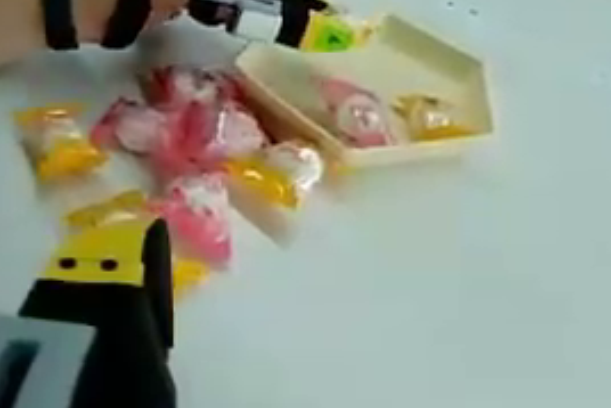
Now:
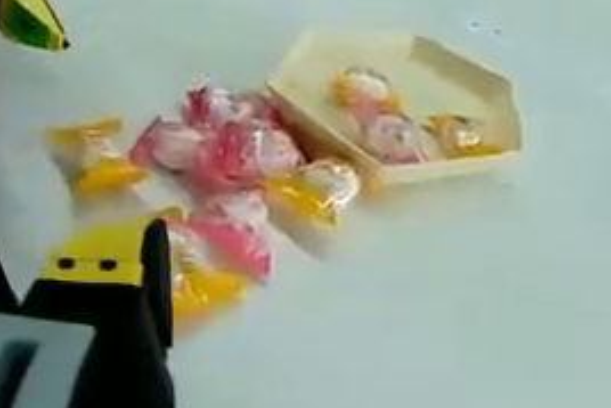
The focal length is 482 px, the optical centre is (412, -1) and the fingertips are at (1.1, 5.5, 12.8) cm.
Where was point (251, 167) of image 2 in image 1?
[214, 149]
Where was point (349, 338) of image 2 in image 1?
[312, 326]
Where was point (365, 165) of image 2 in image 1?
[330, 147]
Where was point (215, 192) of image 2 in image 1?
[177, 175]
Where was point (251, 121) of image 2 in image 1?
[215, 102]
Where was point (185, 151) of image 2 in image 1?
[148, 133]
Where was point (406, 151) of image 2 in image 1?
[373, 133]
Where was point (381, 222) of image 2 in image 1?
[346, 205]
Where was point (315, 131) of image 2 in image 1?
[280, 112]
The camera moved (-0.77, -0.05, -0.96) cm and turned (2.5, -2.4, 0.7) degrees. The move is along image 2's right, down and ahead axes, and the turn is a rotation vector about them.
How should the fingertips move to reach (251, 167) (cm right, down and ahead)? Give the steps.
In image 1: (214, 149)
Lens distortion: too large to triangulate
Depth by eye ≈ 26.5 cm
Right of the camera ≈ -9.6 cm
Down from the camera ≈ 10.1 cm
Offset = (right, down, depth) − fingertips = (-9.6, 10.1, 26.5) − (1.1, 5.5, 12.8) = (-10.7, 4.6, 13.7) cm
Between the fingers? no
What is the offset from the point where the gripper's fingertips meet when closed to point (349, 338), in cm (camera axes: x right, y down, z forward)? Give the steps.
In image 1: (312, 326)
Lens distortion: too large to triangulate
Depth by eye ≈ 19.2 cm
Right of the camera ≈ -3.1 cm
Down from the camera ≈ 16.7 cm
Offset = (right, down, depth) − fingertips = (-3.1, 16.7, 19.2) − (1.1, 5.5, 12.8) = (-4.2, 11.2, 6.4) cm
Between the fingers? no
